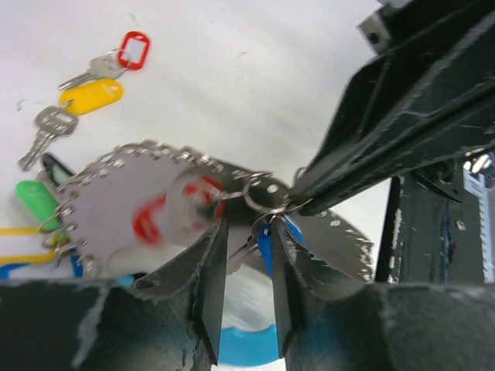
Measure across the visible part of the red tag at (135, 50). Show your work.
Real span ≈ 2.3 cm
Edge pixels: (121, 45), (146, 55)
Apparent span = sqrt((146 - 121)^2 + (55 - 45)^2) = 27 px
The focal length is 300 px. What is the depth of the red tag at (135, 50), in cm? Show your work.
Depth = focal length * real span / apparent span = 300 * 2.3 / 27 = 25.6 cm
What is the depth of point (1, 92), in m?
0.209
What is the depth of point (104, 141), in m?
0.222
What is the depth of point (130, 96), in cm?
24.7
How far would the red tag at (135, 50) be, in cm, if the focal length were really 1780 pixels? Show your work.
Depth = focal length * real span / apparent span = 1780 * 2.3 / 27 = 151.6 cm
